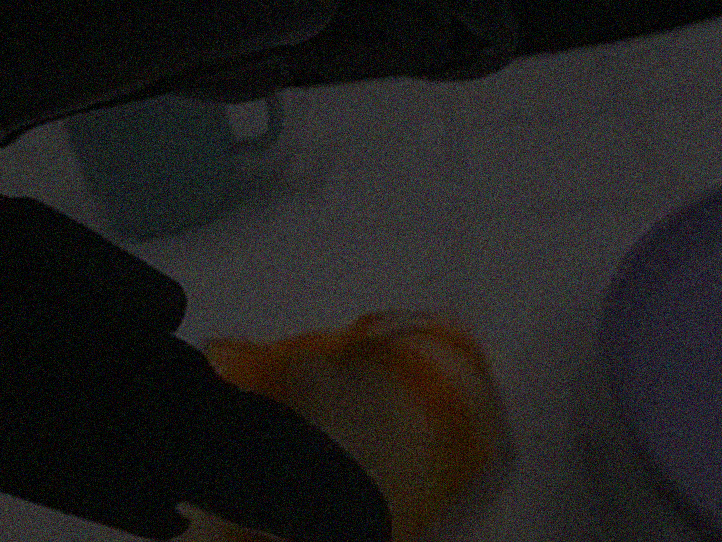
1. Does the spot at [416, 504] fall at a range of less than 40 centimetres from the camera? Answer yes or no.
yes
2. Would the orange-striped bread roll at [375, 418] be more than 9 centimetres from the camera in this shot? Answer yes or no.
yes
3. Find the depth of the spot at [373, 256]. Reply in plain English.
The spot at [373, 256] lies at roughly 35.6 centimetres from the camera.
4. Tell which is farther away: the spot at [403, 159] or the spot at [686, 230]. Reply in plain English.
Measured from the camera, the farther of the spot at [403, 159] and the spot at [686, 230] is the spot at [403, 159].
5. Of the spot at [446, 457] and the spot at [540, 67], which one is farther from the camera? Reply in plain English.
Comparing how far the spot at [540, 67] and the spot at [446, 457] are from the camera, the farther is the spot at [540, 67].
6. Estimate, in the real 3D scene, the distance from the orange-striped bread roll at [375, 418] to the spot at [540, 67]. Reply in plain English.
The distance of the orange-striped bread roll at [375, 418] from the spot at [540, 67] is about 33.8 centimetres.
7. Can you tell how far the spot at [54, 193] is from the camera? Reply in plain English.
The camera sees the spot at [54, 193] at a depth of 47.1 centimetres.
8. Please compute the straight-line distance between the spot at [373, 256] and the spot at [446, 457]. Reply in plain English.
The spot at [446, 457] lies at a distance from the spot at [373, 256] of about 14.3 centimetres.
